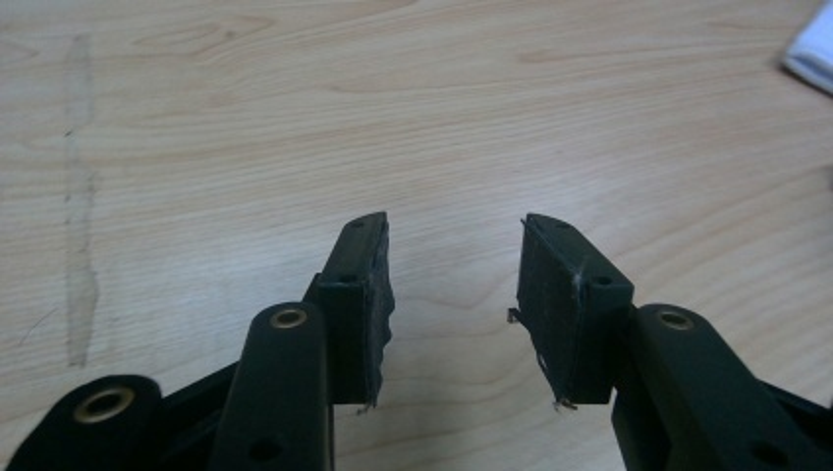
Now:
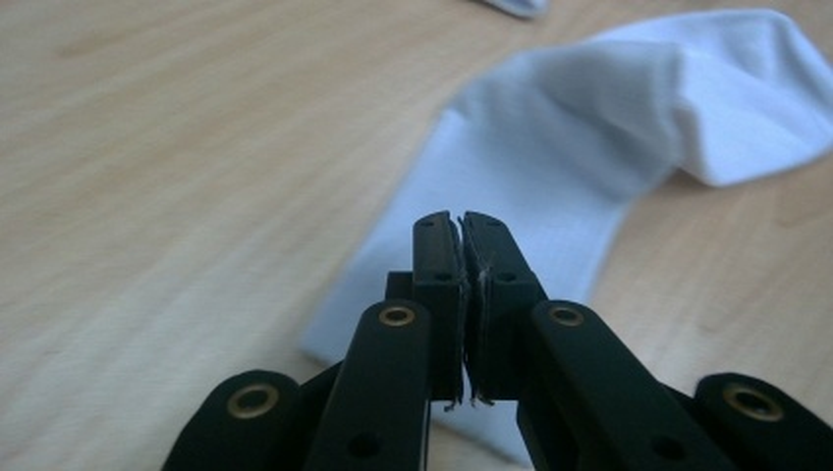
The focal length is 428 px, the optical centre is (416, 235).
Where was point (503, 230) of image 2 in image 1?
on the gripper
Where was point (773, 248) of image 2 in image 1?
out of view
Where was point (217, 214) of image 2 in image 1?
[633, 214]
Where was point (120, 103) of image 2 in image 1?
[561, 105]
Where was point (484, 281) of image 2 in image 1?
on the gripper
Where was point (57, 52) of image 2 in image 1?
[516, 55]
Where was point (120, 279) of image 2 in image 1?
hidden
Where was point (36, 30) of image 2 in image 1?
[503, 37]
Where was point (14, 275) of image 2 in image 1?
[489, 206]
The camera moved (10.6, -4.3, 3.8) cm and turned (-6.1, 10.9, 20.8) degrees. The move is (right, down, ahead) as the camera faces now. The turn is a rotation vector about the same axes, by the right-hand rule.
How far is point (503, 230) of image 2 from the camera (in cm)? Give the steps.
In image 1: it moves with the camera, so can't triangulate
Depth by eye ≈ 9.8 cm
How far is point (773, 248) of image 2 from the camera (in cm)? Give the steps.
In image 1: out of view, so can't triangulate
Depth by eye ≈ 15.4 cm
